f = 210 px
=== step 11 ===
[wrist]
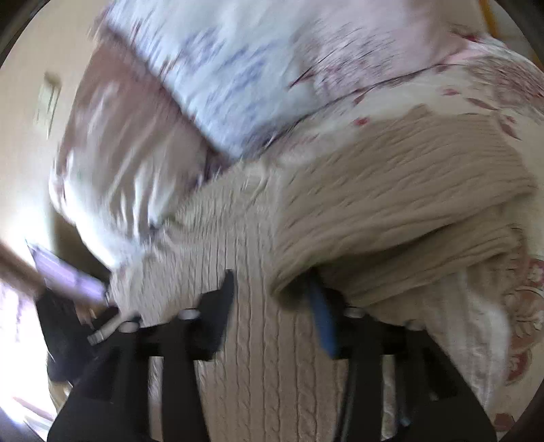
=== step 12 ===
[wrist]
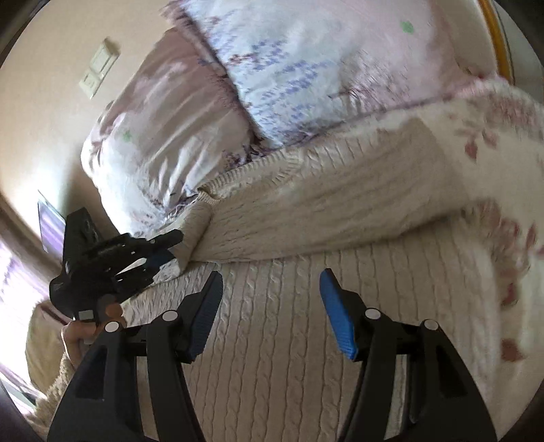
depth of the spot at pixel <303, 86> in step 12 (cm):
26.0
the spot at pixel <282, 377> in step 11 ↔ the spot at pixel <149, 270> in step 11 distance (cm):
31.1
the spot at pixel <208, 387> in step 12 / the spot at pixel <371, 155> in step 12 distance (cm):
30.6
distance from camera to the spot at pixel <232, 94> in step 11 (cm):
21.4
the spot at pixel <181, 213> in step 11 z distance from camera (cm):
31.1
